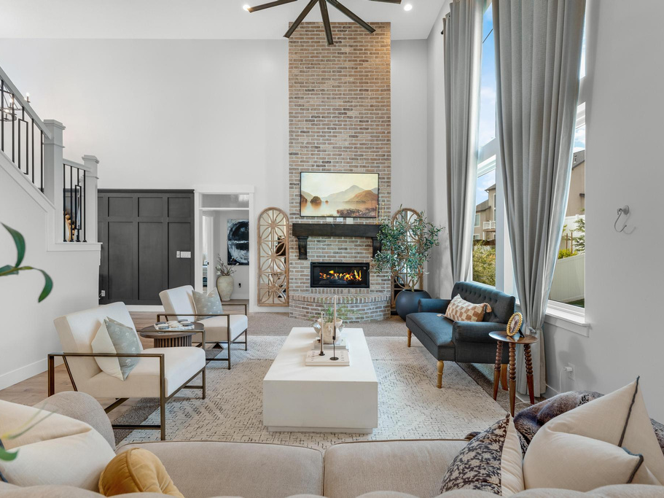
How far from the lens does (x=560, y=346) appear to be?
122 inches

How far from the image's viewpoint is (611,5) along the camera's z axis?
2.53m

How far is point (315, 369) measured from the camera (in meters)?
2.90

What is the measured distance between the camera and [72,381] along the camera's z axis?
2.54 m

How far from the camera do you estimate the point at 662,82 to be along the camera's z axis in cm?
214

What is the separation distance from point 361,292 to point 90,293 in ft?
13.2

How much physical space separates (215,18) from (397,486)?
729cm

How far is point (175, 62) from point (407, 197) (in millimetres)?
4930

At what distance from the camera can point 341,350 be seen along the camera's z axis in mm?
3285

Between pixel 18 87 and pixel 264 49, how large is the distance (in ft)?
15.1

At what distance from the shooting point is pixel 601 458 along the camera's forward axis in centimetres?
101

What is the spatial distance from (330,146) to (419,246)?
232cm

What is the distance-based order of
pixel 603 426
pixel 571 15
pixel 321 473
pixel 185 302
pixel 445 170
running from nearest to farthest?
1. pixel 603 426
2. pixel 321 473
3. pixel 571 15
4. pixel 185 302
5. pixel 445 170

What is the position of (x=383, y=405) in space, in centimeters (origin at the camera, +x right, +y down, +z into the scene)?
(40, 123, 312)

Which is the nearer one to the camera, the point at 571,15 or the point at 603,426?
the point at 603,426

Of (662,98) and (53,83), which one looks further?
(53,83)

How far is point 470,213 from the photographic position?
16.6 feet

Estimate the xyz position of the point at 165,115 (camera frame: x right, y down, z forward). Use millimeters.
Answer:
(-3048, -2451, 7306)

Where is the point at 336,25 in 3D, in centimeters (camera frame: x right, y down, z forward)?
(8, -384, 680)

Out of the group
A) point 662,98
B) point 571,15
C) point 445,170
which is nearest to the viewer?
point 662,98

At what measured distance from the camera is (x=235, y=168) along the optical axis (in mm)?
7296

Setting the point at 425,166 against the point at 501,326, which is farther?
the point at 425,166

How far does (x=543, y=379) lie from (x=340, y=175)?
4.66m
